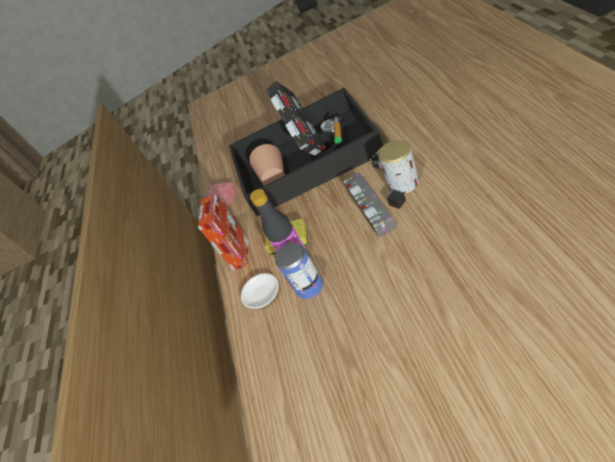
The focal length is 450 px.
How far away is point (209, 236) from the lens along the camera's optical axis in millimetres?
1010

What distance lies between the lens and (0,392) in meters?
2.091

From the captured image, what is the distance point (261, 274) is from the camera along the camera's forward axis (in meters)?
1.038

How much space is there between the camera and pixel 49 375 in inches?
80.59

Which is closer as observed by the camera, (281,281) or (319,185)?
(281,281)

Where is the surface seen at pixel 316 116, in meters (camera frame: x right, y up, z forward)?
(0.027, 0.340, 1.344)

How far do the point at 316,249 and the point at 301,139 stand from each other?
27.8 cm

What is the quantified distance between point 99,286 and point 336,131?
0.719 metres

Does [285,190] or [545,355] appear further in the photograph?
[285,190]

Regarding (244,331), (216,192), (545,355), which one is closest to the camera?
(545,355)

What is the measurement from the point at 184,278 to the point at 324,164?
80.7 centimetres

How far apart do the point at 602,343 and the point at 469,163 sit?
48.8 centimetres

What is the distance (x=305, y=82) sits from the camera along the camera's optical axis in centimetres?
156.3

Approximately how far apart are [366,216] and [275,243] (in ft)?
0.721

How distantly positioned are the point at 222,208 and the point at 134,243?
50.4 cm

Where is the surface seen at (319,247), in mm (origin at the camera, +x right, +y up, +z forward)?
(28, -39, 1053)

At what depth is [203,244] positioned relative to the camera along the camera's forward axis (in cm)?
209.6

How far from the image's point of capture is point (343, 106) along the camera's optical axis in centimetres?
134.6

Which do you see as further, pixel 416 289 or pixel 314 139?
pixel 314 139

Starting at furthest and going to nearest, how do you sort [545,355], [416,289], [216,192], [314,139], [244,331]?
[216,192] → [314,139] → [244,331] → [416,289] → [545,355]

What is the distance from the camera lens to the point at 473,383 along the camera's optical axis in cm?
74.5

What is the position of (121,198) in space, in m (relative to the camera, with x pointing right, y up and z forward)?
(-0.607, 0.105, 1.468)

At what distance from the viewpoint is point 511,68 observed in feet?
4.002
